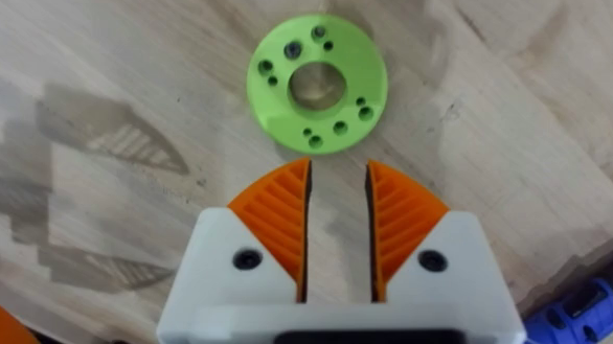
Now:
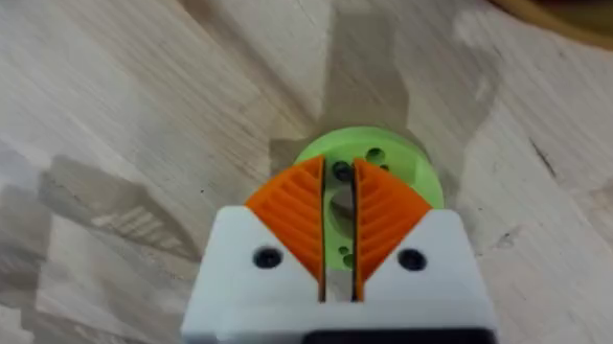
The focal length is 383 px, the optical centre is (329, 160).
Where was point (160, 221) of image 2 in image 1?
[147, 136]
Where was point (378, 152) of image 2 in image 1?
[323, 32]
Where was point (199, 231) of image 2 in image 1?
[181, 141]
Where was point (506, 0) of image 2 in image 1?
out of view
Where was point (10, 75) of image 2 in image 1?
out of view
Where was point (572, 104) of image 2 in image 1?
out of view
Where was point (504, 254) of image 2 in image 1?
[454, 125]
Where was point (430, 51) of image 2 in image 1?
out of view
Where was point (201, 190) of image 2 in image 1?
[178, 99]
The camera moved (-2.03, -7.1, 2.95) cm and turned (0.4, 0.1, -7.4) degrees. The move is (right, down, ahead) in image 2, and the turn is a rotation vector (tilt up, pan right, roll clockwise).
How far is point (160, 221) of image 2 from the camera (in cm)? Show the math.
Match in image 1: (147, 136)
Lens distortion: small
Without the rotation = (147, 136) rotated by (-0.4, -0.1, 7.4) degrees = (151, 115)
Parallax in y = 115 − 221 = -106 px
Pixels from centre = 115 − 160 = -45 px
Depth = (focal length × move down − pixels from centre × move ahead) ÷ parallax = (383 × (-7.1) − (-45) × 2.95) ÷ (-106) = (-2719.3 − (-132.75)) ÷ (-106) = -2586.55 ÷ (-106) = 24.4 cm
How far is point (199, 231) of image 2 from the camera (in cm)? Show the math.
Match in image 1: (181, 141)
Lens distortion: small
Without the rotation = (181, 141) rotated by (-0.4, -0.1, 7.4) degrees = (184, 125)
Parallax in y = 125 − 231 = -106 px
Pixels from centre = 125 − 160 = -35 px
Depth = (focal length × move down − pixels from centre × move ahead) ÷ parallax = (383 × (-7.1) − (-35) × 2.95) ÷ (-106) = (-2719.3 − (-103.25)) ÷ (-106) = -2616.05 ÷ (-106) = 24.7 cm
